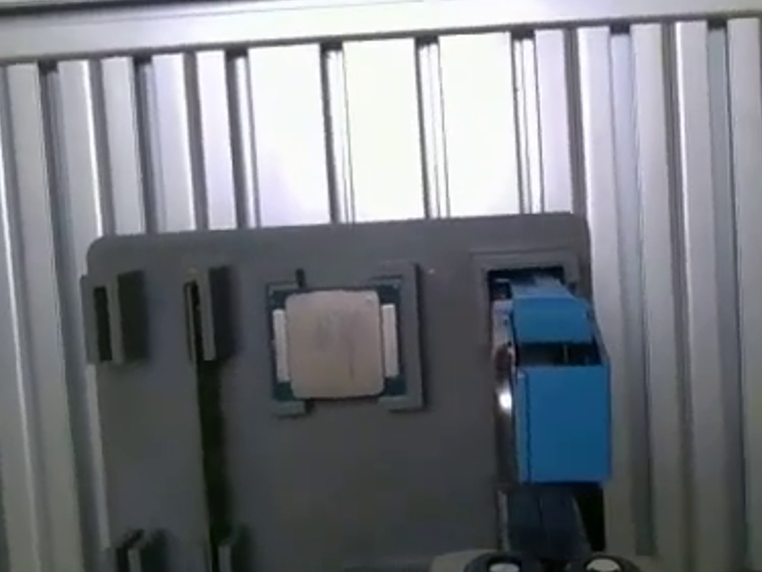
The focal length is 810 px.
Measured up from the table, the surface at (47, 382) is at zero centimetres.
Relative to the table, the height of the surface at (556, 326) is sixteen centimetres.
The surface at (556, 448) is sixteen centimetres above the table.
